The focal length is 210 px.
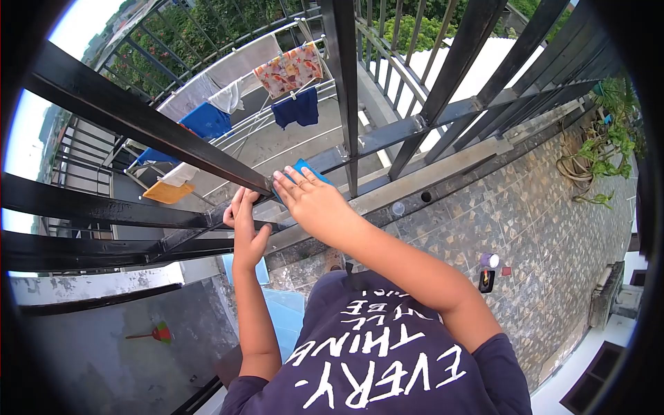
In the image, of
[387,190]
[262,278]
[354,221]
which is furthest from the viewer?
[262,278]

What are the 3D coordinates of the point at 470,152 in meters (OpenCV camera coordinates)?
(0.761, -0.294, 0.933)

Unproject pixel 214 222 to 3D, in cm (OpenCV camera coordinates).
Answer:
(-23.6, 3.2, 39.5)

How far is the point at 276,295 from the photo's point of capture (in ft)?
4.923

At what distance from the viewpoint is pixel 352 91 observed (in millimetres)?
2493

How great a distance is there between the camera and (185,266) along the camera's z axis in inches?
46.44

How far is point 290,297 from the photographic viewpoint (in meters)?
1.461

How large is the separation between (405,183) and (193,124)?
144.8cm

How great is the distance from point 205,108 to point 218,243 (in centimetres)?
106.5

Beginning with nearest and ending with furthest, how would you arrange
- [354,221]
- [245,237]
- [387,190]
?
[354,221] → [245,237] → [387,190]

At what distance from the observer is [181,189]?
1.551 m

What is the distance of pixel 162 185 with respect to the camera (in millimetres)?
1328

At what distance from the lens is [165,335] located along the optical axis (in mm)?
1674

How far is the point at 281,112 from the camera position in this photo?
1.209 metres

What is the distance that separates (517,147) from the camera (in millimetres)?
1413

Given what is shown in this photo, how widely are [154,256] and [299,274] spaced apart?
115.4 centimetres

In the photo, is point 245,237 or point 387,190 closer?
point 245,237

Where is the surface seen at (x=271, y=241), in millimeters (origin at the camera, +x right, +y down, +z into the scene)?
(-280, 167, 1010)

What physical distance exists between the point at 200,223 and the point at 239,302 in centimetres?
18.3

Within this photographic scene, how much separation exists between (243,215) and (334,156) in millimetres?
192

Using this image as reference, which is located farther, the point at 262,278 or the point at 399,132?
the point at 262,278

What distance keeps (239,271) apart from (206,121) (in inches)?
55.08
